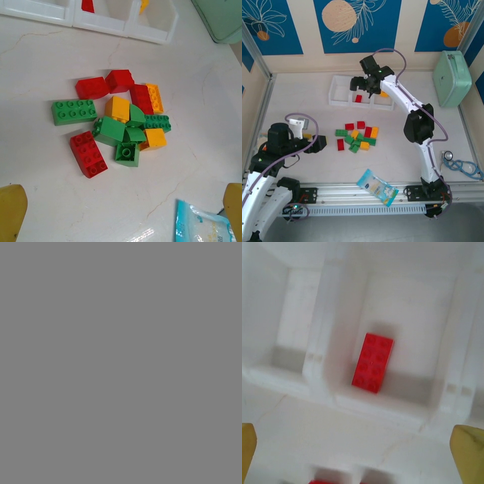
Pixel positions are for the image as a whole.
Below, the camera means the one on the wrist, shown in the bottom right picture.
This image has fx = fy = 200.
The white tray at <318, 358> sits 10.3 cm from the gripper's fingertips.
